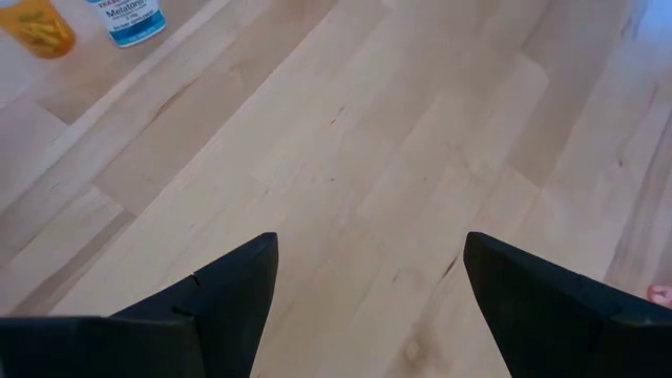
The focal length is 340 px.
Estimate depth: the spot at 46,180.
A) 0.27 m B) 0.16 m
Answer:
A)
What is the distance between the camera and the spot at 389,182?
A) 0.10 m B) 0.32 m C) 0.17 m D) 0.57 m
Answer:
B)
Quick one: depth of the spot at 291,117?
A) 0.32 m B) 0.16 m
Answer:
A)
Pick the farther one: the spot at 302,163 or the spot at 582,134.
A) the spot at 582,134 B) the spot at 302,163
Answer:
A)
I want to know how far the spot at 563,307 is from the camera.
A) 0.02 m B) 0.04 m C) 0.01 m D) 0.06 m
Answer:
D)
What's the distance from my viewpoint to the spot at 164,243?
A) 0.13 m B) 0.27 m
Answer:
B)
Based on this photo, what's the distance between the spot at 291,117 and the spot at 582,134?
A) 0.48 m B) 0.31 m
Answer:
B)
